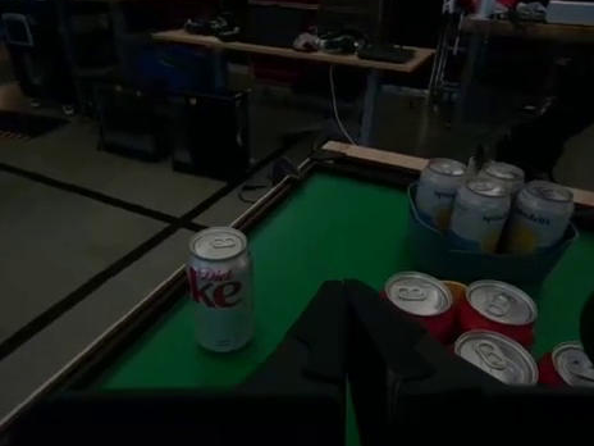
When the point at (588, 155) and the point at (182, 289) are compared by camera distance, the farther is the point at (588, 155).
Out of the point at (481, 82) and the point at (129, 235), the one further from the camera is the point at (481, 82).
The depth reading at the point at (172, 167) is 3.0 m.
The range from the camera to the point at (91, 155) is 3.1 m.
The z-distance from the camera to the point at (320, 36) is 2.8 m.
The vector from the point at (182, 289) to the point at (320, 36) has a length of 2.6 m.
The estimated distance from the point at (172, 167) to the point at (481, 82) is 2.4 m.
